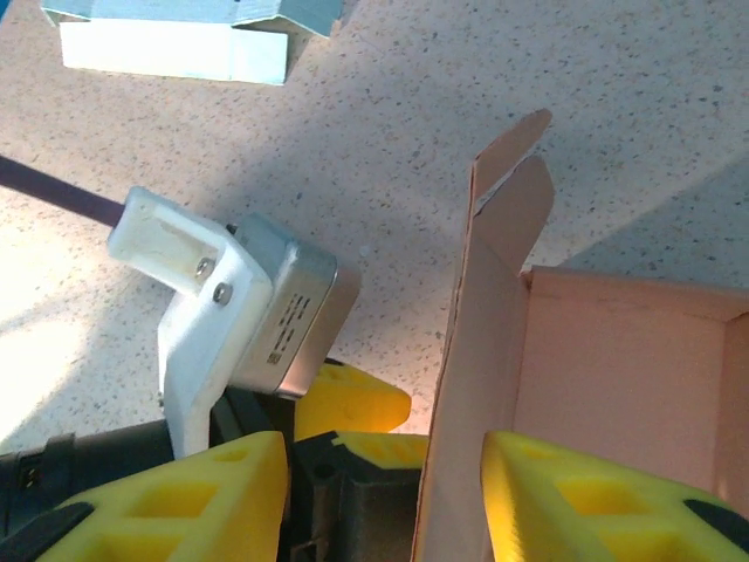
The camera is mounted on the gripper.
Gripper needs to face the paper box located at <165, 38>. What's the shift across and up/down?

left 16.9 cm, then up 8.9 cm

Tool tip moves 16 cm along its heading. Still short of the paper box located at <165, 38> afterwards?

yes

